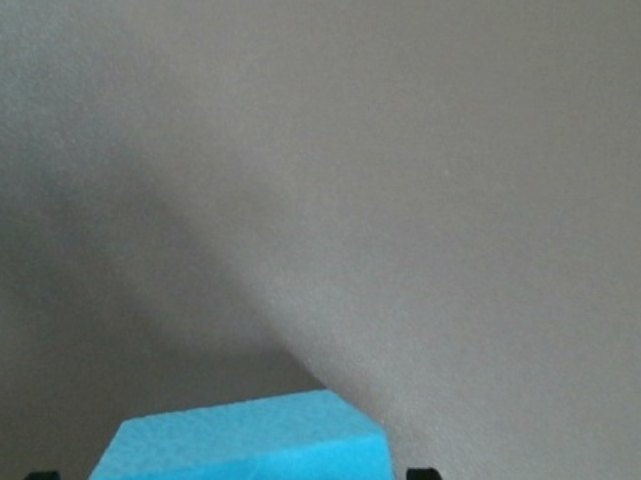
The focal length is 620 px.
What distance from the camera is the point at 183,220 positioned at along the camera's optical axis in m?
0.178

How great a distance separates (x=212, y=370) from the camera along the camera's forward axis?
176 mm

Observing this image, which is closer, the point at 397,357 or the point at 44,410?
the point at 44,410

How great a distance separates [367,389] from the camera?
0.605 feet

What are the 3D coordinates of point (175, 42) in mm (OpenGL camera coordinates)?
(-43, 59, -183)

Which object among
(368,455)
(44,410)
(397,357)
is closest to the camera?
(368,455)

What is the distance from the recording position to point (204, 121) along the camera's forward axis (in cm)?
18.2

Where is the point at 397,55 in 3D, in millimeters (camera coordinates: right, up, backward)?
(24, 57, -196)

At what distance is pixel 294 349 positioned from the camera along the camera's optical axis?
0.595 feet

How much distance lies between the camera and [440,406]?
0.618 ft

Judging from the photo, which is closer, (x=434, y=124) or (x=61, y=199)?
(x=61, y=199)

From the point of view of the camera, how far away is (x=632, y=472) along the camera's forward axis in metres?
0.199

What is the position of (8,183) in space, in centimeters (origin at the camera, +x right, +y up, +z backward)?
(-8.8, 1.6, -16.9)

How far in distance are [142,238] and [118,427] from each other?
0.176 ft

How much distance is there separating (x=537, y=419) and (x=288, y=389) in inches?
3.08

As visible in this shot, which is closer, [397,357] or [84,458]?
[84,458]

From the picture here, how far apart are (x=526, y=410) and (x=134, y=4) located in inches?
6.71

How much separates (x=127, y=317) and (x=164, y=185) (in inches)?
1.55

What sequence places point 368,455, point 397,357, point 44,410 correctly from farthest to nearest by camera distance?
point 397,357, point 44,410, point 368,455

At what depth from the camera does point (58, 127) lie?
0.174 m

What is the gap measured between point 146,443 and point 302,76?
0.375 ft

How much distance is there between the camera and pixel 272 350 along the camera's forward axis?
0.180m

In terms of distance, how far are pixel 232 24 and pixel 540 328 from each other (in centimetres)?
13.3
